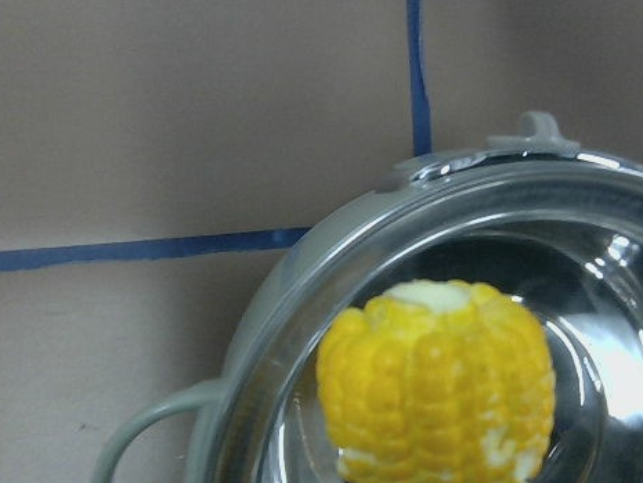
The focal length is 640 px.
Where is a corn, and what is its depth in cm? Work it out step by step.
Pixel: (434, 377)
Edge pixels: (331, 440), (548, 440)
Apparent size = 548 - 331 = 217 px
Real size ≈ 4.3 cm
Distance from the camera = focal length * real size / apparent size = 640 * 4.3 / 217 = 12.7 cm
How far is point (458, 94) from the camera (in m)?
0.345
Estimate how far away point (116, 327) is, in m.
0.326
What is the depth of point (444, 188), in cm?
21.7
